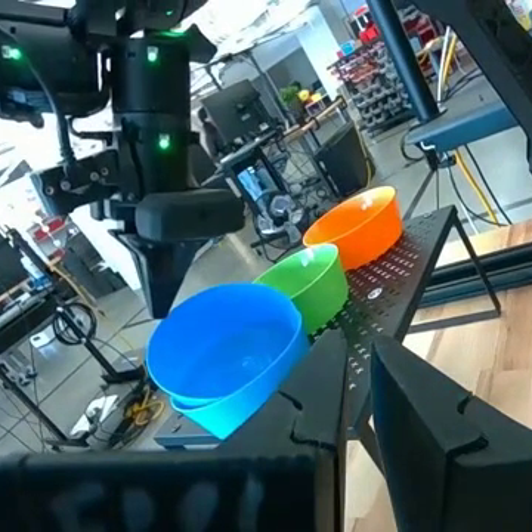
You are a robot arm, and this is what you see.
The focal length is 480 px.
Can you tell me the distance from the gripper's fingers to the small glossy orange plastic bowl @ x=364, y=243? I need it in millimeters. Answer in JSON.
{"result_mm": 410}

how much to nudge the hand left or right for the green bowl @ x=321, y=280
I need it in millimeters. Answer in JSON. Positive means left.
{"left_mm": 8}

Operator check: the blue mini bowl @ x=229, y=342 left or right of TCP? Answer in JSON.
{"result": "left"}

